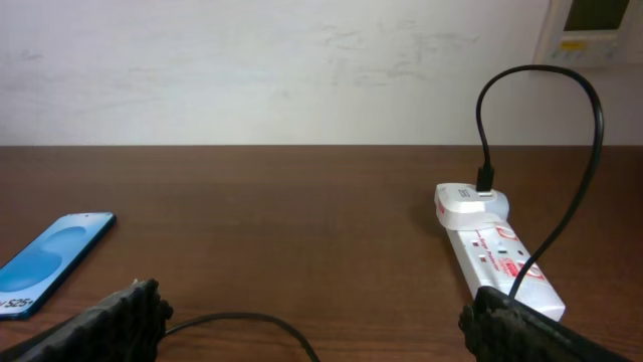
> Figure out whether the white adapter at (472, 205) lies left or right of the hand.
Right.
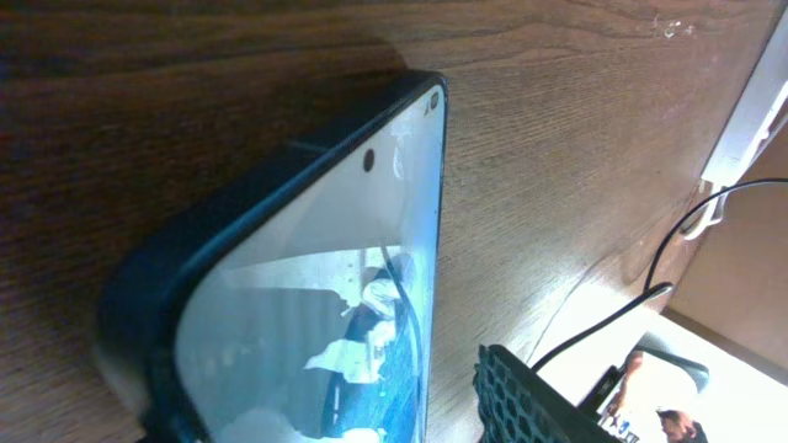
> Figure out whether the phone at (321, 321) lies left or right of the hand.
Left.
